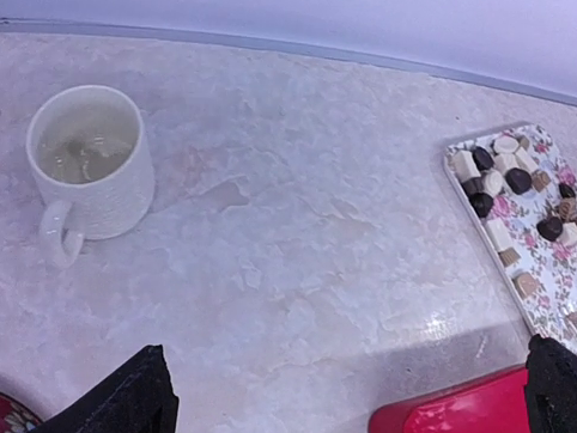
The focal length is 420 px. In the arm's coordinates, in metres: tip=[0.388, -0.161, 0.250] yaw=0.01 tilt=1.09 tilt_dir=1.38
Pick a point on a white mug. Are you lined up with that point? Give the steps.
White mug: pixel (89, 163)
Where the gripper would land, going straight down: (240, 400)
Offset right in the image ~ -0.153 m
Offset up in the image ~ 0.175 m
Image right, in the arm's axes = (cos(yaw), sin(yaw)) = (cos(0.01), sin(0.01)) = (1.000, 0.010)
Image up, in the arm's axes = (-sin(yaw), cos(yaw)) = (-0.010, 1.000)
Move = offset right * image right + offset up * image up = -0.153 * (1.000, 0.010) + 0.175 * (-0.010, 1.000) = (-0.155, 0.173) m
Goal = tip + move = (0.388, -0.161) + (-0.155, 0.173) = (0.233, 0.012) m
Distance to move = sqrt((-0.155)**2 + 0.173**2) = 0.232 m
Lined up (within 0.02 m)? 0.232 >= 0.02, so no
